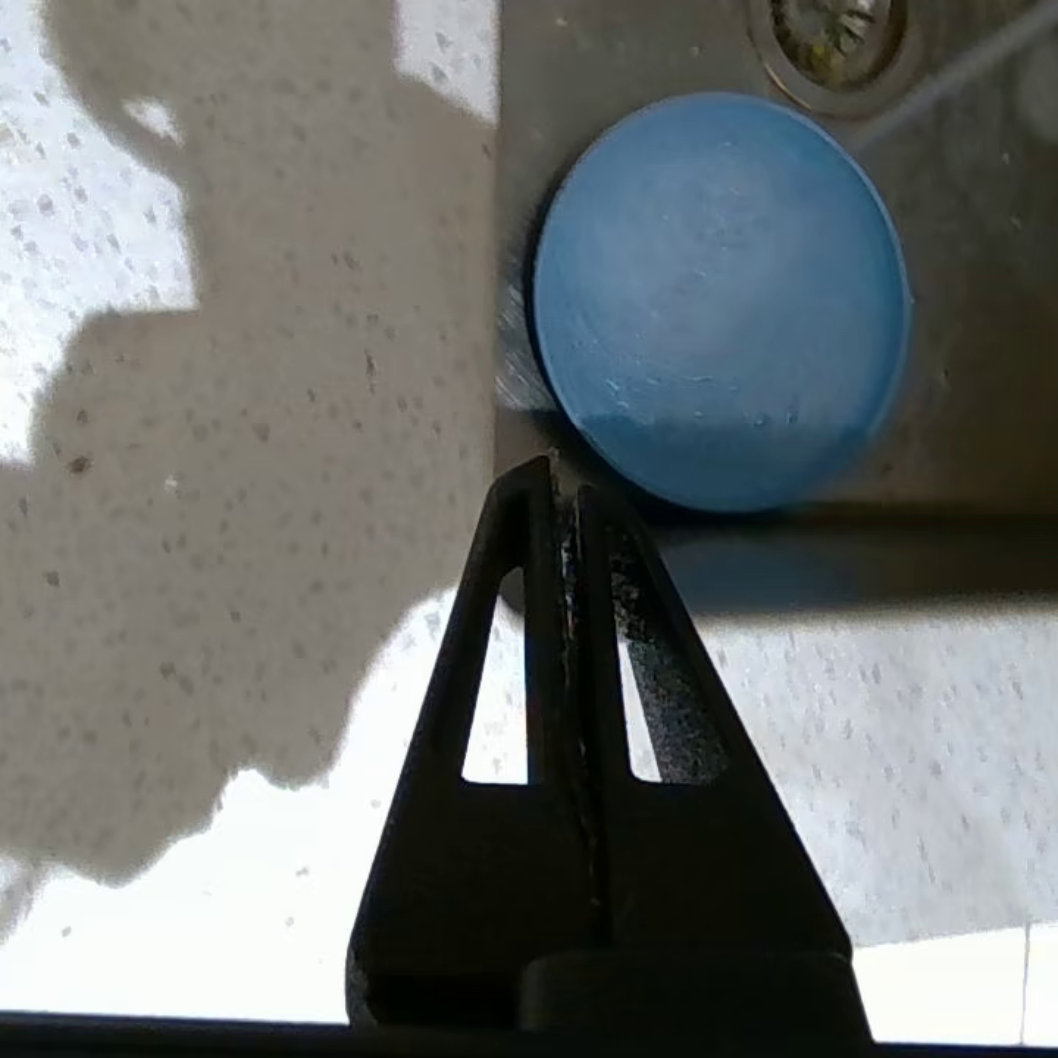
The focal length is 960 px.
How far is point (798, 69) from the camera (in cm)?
49.7
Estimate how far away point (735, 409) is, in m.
0.474
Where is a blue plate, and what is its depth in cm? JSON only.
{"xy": [716, 281], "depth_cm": 46.9}
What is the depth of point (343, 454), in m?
0.226
